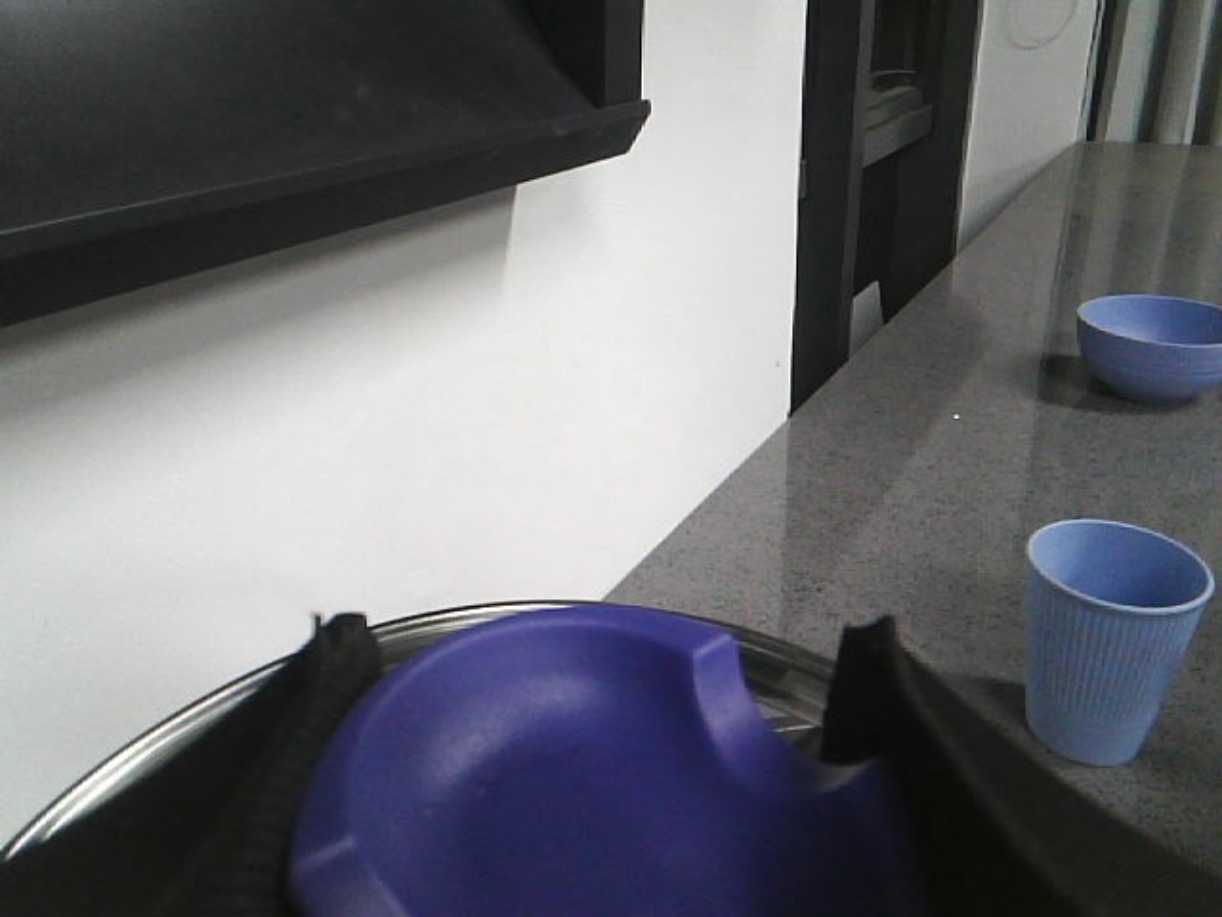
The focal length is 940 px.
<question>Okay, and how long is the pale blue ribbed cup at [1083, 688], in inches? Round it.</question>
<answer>5 in</answer>
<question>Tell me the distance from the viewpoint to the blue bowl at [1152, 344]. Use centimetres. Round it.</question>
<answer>81 cm</answer>
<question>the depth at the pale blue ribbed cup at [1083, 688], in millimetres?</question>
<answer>462 mm</answer>
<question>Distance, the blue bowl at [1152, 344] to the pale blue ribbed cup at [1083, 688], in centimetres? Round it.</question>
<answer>46 cm</answer>
